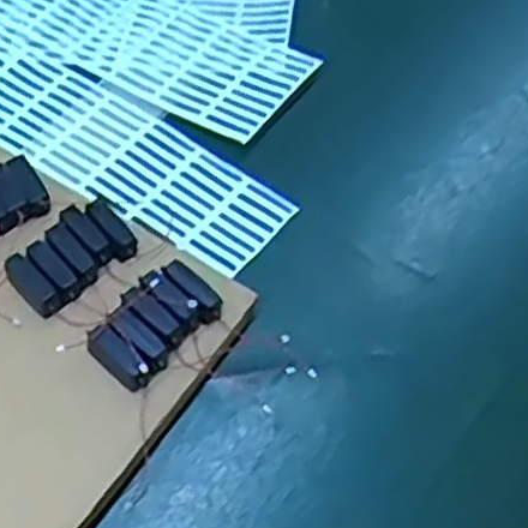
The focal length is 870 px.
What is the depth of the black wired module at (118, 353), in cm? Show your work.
Edges: (91, 331), (146, 386)
Real size: about 3.0 cm
Size in the image = sqrt((146 - 91)^2 + (386 - 331)^2) = 78 px
Depth = focal length * real size / size in the image = 870 * 3.0 / 78 = 33.5 cm
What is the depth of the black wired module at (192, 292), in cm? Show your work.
Edges: (172, 260), (218, 318)
Real size: about 3.0 cm
Size in the image = sqrt((218 - 172)^2 + (318 - 260)^2) = 74 px
Depth = focal length * real size / size in the image = 870 * 3.0 / 74 = 35.3 cm
